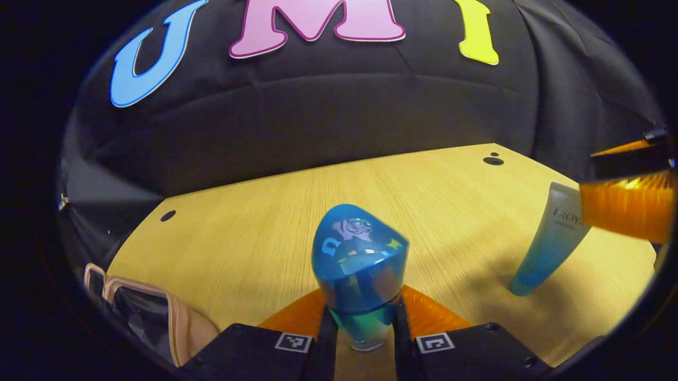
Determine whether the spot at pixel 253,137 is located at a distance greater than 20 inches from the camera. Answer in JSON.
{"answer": false}
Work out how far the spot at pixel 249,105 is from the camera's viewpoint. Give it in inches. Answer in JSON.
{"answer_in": 15.3}
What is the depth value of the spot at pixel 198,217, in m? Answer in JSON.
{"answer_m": 0.387}
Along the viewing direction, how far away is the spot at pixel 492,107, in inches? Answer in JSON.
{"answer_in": 17.3}
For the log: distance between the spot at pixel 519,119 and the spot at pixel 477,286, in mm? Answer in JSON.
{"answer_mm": 667}
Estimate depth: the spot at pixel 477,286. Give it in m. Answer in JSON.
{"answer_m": 0.158}
